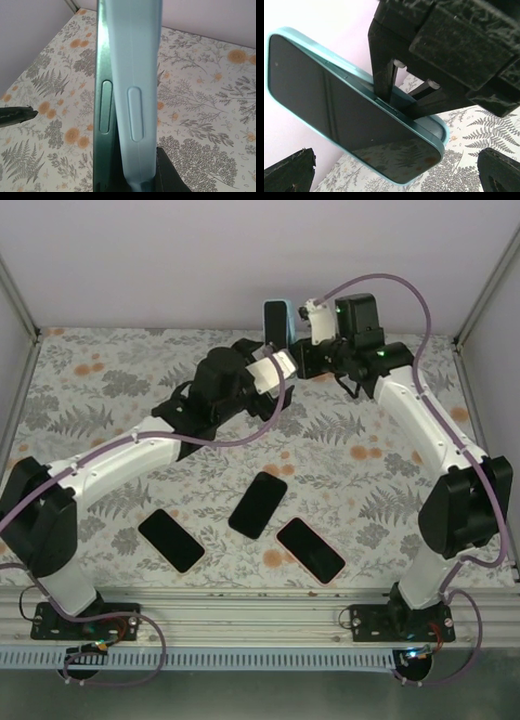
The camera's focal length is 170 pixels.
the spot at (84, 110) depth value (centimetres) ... 45.8
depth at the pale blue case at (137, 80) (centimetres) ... 4.3
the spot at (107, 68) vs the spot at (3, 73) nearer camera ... spot at (107, 68)
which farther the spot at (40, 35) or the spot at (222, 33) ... spot at (40, 35)
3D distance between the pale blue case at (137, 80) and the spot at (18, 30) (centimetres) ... 73.4
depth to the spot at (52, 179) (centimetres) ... 40.3
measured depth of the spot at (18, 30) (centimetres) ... 62.9
